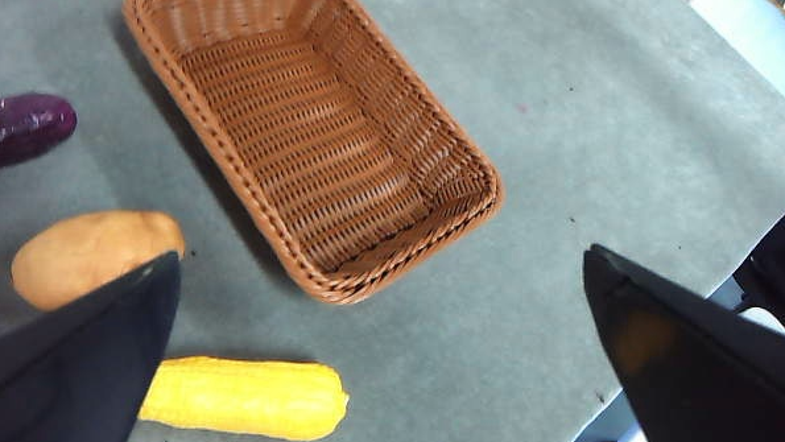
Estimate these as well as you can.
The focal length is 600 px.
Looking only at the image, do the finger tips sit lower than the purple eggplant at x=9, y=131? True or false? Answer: true
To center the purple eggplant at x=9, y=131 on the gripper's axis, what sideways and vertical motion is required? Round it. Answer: left by 24 centimeters / down by 6 centimeters
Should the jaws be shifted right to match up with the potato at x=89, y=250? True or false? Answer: false
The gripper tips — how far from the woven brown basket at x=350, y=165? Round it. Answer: 37 centimeters
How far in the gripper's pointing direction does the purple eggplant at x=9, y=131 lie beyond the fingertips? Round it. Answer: 25 centimeters
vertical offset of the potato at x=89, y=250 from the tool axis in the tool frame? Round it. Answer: down by 10 centimeters
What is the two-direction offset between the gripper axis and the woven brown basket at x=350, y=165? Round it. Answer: left by 3 centimeters / down by 12 centimeters
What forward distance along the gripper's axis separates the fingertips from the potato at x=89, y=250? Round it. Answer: 18 centimeters
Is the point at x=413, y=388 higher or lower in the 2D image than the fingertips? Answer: lower
